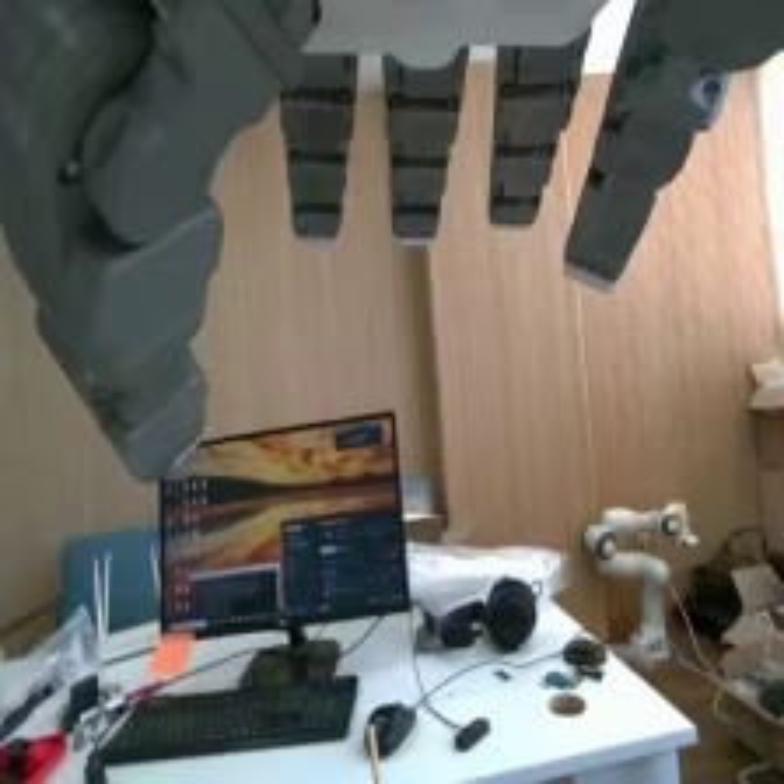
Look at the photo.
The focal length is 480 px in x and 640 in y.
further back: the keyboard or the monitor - The monitor
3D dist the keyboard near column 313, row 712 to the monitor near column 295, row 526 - 11.2 in
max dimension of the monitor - 20.2 in
